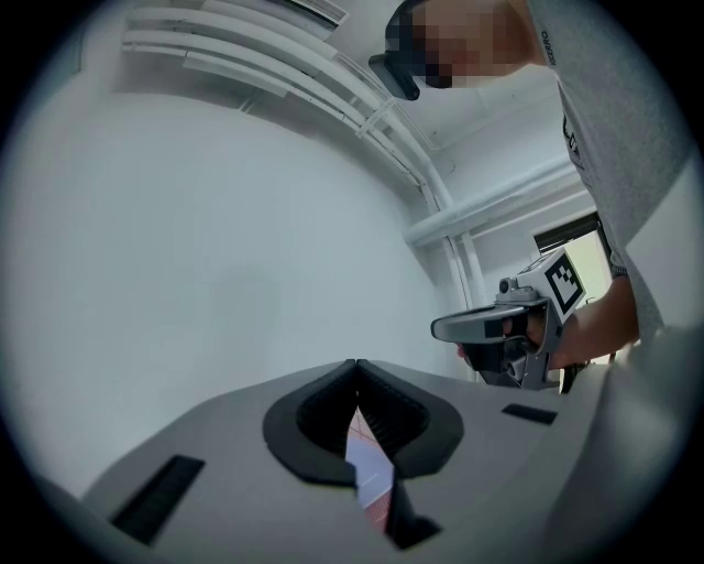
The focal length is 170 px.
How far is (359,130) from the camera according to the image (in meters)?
0.946

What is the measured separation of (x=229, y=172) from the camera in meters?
0.547

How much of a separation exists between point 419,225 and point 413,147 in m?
0.649

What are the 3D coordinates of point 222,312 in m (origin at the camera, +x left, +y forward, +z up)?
(0.399, 0.429, -0.104)

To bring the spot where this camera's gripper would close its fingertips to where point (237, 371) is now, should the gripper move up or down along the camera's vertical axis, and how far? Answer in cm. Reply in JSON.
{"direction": "down", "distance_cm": 22.6}

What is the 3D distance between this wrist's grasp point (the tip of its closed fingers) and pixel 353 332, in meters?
0.680

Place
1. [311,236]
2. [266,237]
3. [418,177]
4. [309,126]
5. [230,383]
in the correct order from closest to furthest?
1. [230,383]
2. [266,237]
3. [311,236]
4. [309,126]
5. [418,177]

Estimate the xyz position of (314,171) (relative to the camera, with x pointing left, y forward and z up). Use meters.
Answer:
(0.229, 0.870, 0.634)

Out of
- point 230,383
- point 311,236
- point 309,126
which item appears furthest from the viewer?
point 309,126

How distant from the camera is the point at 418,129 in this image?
121.4 cm

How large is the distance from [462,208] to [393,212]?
551mm

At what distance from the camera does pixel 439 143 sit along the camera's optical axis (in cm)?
135.1

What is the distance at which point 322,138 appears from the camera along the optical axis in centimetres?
101.7

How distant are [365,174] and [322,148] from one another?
1.314ft

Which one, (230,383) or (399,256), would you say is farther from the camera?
(399,256)

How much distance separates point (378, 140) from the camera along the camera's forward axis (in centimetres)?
102.6

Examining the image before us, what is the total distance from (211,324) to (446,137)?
7.548 feet

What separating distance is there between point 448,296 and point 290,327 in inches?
55.11

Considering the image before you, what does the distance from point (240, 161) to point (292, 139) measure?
428mm

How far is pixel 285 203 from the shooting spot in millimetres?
696

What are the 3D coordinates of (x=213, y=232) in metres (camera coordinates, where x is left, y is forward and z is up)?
(0.481, 0.468, 0.158)

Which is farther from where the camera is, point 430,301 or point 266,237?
point 430,301

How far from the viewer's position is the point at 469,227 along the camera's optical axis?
1.138 meters

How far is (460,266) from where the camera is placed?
4.136 ft

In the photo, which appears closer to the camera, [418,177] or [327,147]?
[327,147]

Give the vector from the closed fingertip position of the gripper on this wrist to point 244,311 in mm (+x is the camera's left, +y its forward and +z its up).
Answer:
(359, 370, -53)

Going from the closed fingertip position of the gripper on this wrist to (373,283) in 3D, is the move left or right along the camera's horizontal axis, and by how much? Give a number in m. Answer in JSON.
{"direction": "right", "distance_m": 0.110}
